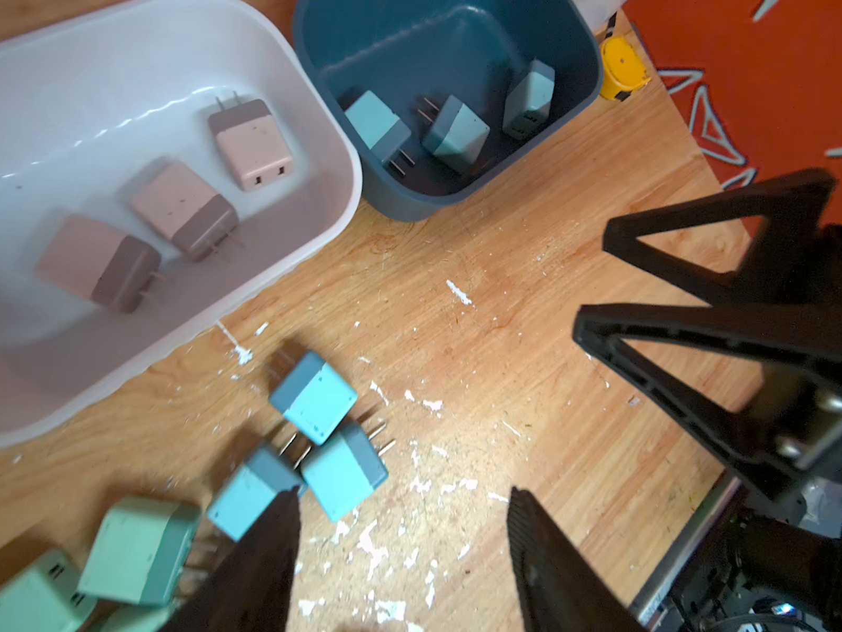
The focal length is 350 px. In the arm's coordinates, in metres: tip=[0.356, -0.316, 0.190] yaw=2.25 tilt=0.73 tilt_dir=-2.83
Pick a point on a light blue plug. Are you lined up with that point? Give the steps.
Light blue plug: at (249, 500)
Where the gripper would land, going straight down: (331, 432)
Error right in the image ≈ -0.047 m
Error up in the image ≈ -0.034 m
Image right, in the arm's axes = (cos(yaw), sin(yaw)) = (cos(2.25), sin(2.25)) = (-0.628, 0.778)
Image up, in the arm's axes = (-sin(yaw), cos(yaw)) = (-0.778, -0.628)
Move = error right × image right + error up × image up = -0.047 × (-0.628, 0.778) + (-0.034) × (-0.778, -0.628) = (0.056, -0.015) m
Target = tip + move = (0.356, -0.316) + (0.056, -0.015) = (0.412, -0.331) m
Length of the move = √(0.056² + (-0.015)²) = 0.058 m
Lined up (within 0.02 m)? 0.058 ≥ 0.02, so no
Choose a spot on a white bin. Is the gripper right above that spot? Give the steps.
White bin: at (321, 136)
Where the gripper would land, going straight down: (331, 432)
Error right in the image ≈ -0.017 m
Error up in the image ≈ 0.183 m
Image right, in the arm's axes = (cos(yaw), sin(yaw)) = (cos(2.25), sin(2.25)) = (-0.628, 0.778)
Image up, in the arm's axes = (-sin(yaw), cos(yaw)) = (-0.778, -0.628)
Move = error right × image right + error up × image up = -0.017 × (-0.628, 0.778) + 0.183 × (-0.778, -0.628) = (-0.132, -0.128) m
Target = tip + move = (0.356, -0.316) + (-0.132, -0.128) = (0.224, -0.444) m
Length of the move = √((-0.132)² + (-0.128)²) = 0.184 m
Lined up (within 0.02 m)? 0.184 ≥ 0.02, so no
